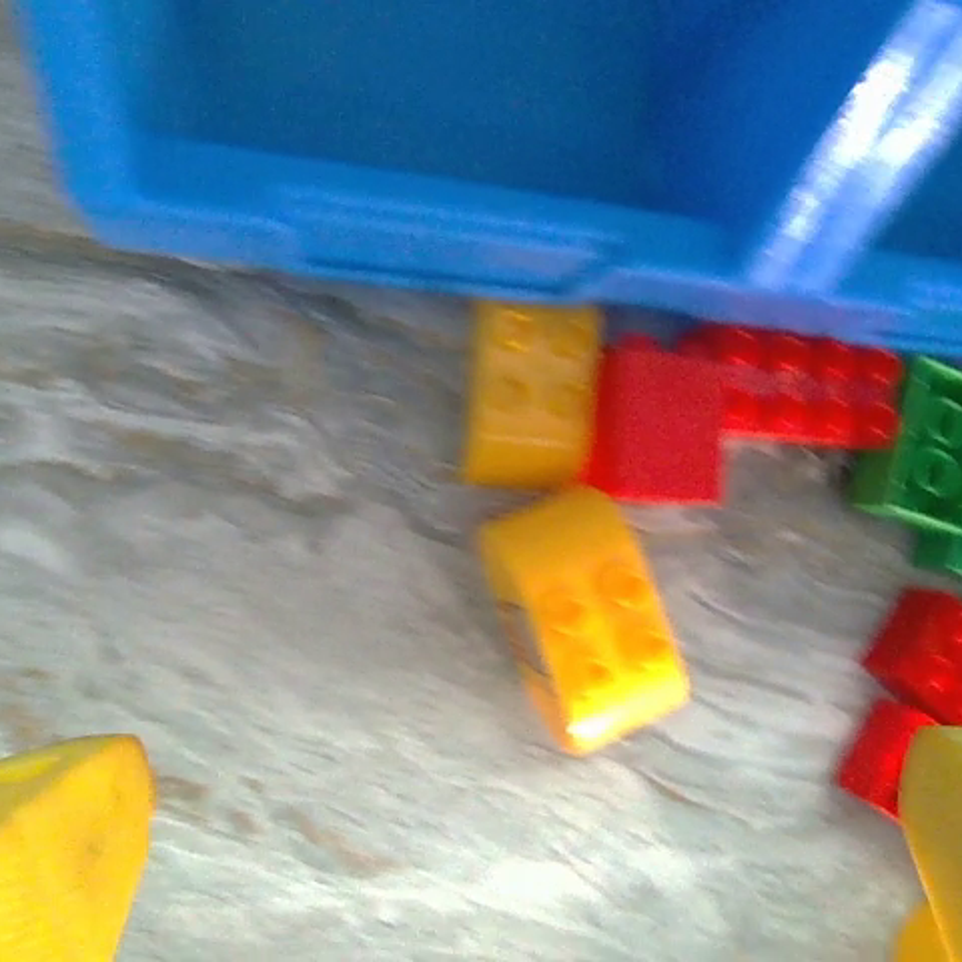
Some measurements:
Which image half, right or left, should the arm drop a lid in so it shares a side with the red brick seen at (658,419)?

Right

If the two vertical halves of the frame changed places, would the red brick seen at (658,419) be found to the right of the centre line?

No

